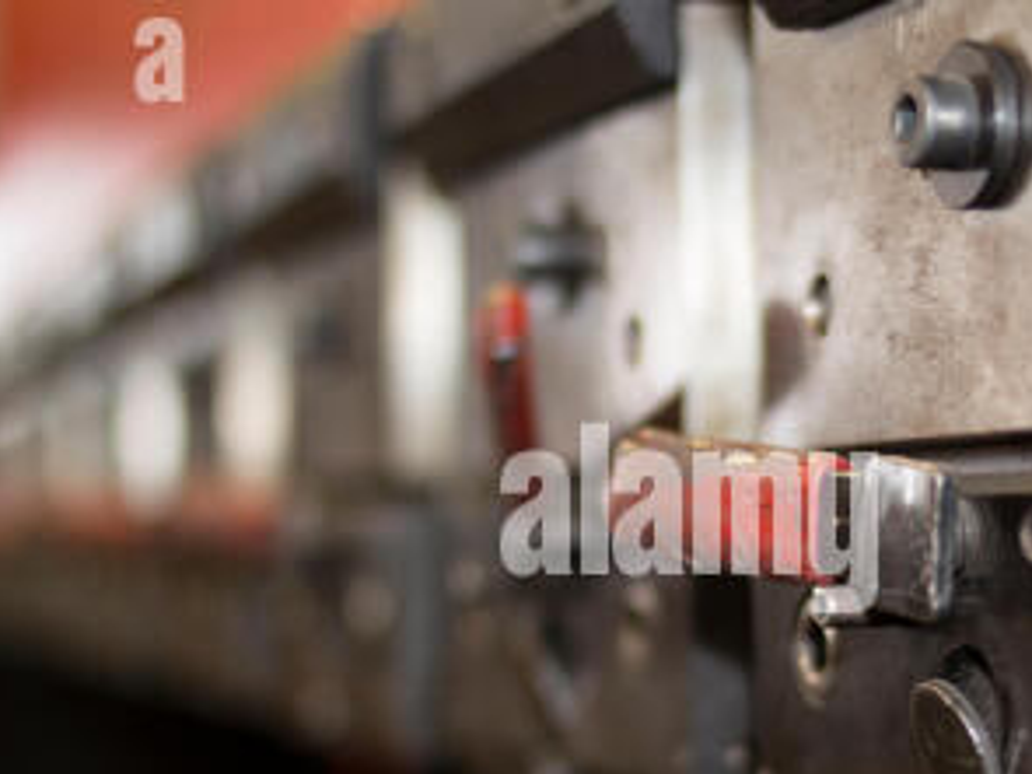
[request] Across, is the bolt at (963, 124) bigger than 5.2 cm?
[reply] No.
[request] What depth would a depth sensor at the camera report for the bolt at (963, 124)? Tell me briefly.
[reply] In camera coordinates, the bolt at (963, 124) has a depth of 54.1 cm.
